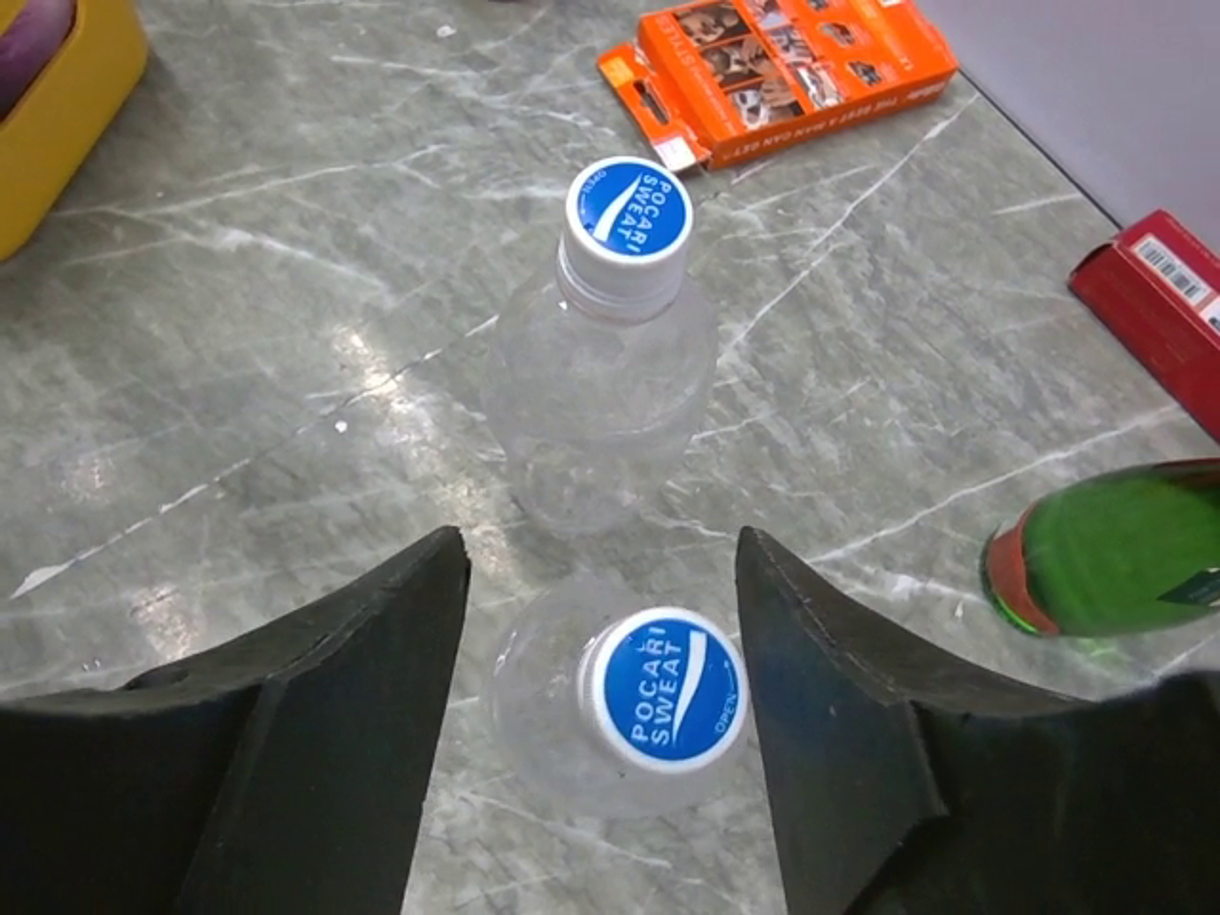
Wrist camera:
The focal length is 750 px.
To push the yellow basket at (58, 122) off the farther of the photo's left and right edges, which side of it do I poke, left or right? left
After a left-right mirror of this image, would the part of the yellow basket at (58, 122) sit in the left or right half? right
